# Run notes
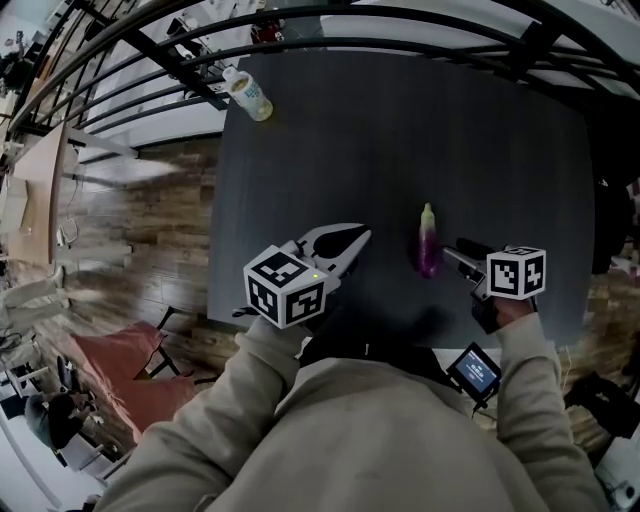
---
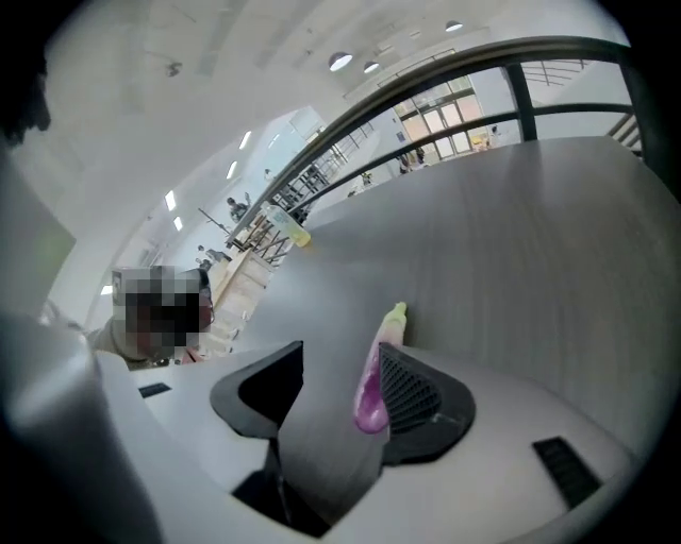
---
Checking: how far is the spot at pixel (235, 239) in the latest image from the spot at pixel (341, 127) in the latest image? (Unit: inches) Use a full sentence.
The segment joining the spot at pixel (235, 239) in the latest image and the spot at pixel (341, 127) in the latest image has a length of 84.5 inches.
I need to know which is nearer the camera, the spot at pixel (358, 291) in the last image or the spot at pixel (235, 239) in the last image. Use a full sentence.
When the spot at pixel (358, 291) in the last image and the spot at pixel (235, 239) in the last image are compared by distance to the camera, the closer is the spot at pixel (358, 291) in the last image.
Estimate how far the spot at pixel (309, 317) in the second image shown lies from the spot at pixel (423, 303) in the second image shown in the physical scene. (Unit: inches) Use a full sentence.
The straight-line distance between the spot at pixel (423, 303) in the second image shown and the spot at pixel (309, 317) in the second image shown is 9.5 inches.
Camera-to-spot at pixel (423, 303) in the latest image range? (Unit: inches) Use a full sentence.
The range from the camera to the spot at pixel (423, 303) in the latest image is 8.2 inches.
